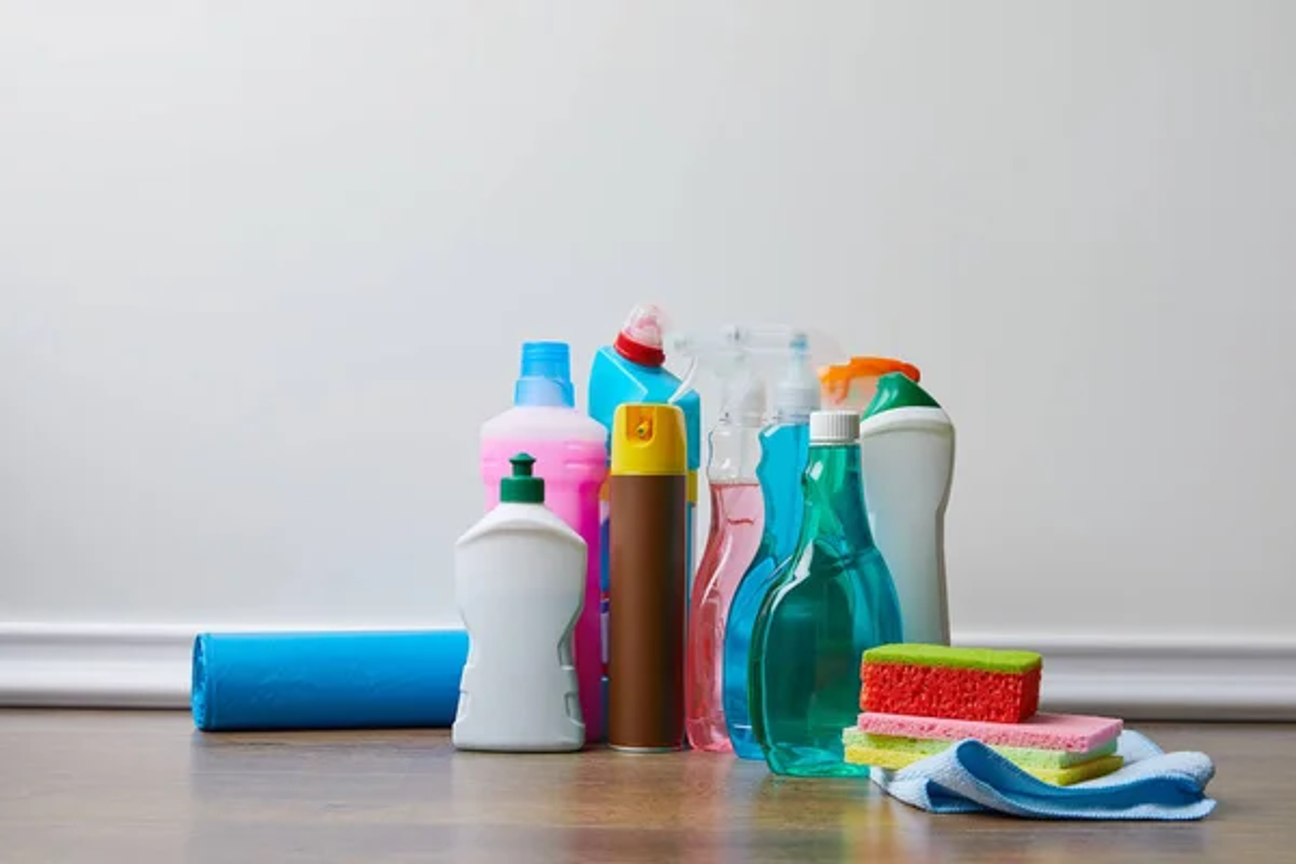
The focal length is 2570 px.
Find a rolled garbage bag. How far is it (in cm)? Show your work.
Location: (327, 679)
Endpoints: (193, 683), (461, 675)
Apparent size = √((461 - 193)² + (683 - 675)²) = 268 px
Actual size ≈ 18.7 cm
Distance from the camera = focal length · actual size / apparent size = 2570 · 18.7 / 268 = 179.3 cm
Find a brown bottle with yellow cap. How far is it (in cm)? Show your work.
Location: (646, 577)
Endpoints: (642, 750), (651, 405)
Apparent size = √((651 - 642)² + (750 - 405)²) = 345 px
Actual size ≈ 23.1 cm
Distance from the camera = focal length · actual size / apparent size = 2570 · 23.1 / 345 = 172.1 cm
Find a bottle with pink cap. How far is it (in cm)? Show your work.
Location: (642, 387)
Endpoints: (603, 642), (633, 309)
Apparent size = √((633 - 603)² + (642 - 309)²) = 334 px
Actual size ≈ 23.4 cm
Distance from the camera = focal length · actual size / apparent size = 2570 · 23.4 / 334 = 180.1 cm
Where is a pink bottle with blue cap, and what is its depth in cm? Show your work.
Location: (564, 489)
Endpoints: (530, 342), (603, 735)
Apparent size = √((603 - 530)² + (735 - 342)²) = 400 px
Actual size ≈ 27.8 cm
Distance from the camera = focal length · actual size / apparent size = 2570 · 27.8 / 400 = 178.6 cm
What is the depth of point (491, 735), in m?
1.71
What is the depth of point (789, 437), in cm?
169.6
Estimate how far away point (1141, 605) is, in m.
1.98
